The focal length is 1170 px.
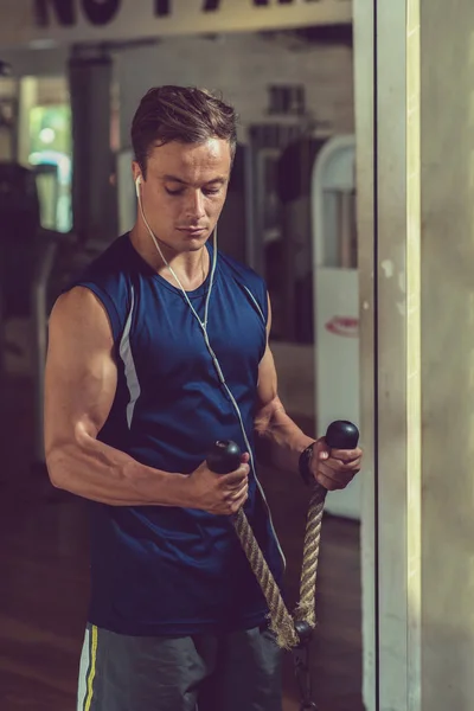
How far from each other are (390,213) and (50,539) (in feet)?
8.93

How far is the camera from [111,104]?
10.3 meters

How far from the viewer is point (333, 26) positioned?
1055 cm

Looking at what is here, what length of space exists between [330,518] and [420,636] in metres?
2.37

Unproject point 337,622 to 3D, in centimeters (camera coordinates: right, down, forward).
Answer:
(32, 85, 369)

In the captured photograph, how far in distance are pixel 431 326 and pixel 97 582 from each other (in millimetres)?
937

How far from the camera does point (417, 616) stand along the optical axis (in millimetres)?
2398

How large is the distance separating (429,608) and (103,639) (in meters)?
0.92

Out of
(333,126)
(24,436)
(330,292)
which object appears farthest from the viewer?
(333,126)

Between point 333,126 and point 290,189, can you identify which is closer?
point 290,189

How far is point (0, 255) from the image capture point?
8867 mm

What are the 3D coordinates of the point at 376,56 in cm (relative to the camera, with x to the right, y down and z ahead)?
(27, -57, 224)

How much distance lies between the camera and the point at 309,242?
26.9ft

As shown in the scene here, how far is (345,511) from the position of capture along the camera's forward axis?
15.5 feet

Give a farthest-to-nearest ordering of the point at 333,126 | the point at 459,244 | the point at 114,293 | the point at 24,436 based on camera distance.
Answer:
the point at 333,126
the point at 24,436
the point at 459,244
the point at 114,293

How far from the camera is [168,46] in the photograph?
11.4 meters

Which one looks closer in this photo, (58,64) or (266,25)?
(266,25)

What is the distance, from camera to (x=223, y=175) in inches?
61.5

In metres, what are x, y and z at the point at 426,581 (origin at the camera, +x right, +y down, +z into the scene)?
(0.39, 0.46, 2.40)

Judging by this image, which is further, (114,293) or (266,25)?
(266,25)

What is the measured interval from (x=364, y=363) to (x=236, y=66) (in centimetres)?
933

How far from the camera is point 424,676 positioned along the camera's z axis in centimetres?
242

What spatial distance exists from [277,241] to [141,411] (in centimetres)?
725
